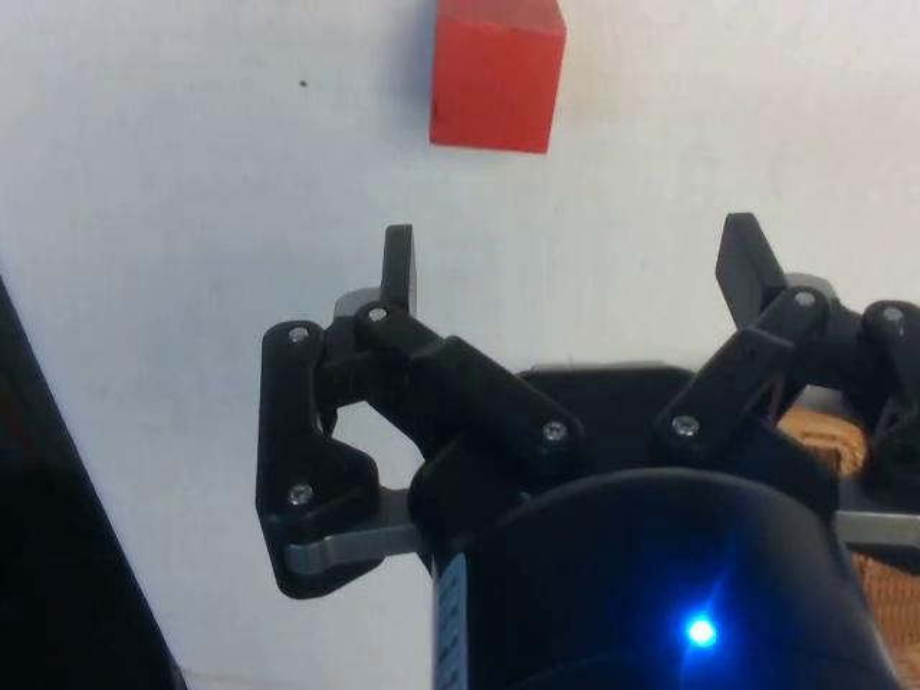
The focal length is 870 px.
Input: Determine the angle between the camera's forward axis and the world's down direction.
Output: 37 deg
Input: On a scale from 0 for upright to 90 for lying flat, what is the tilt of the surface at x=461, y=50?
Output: 76 deg
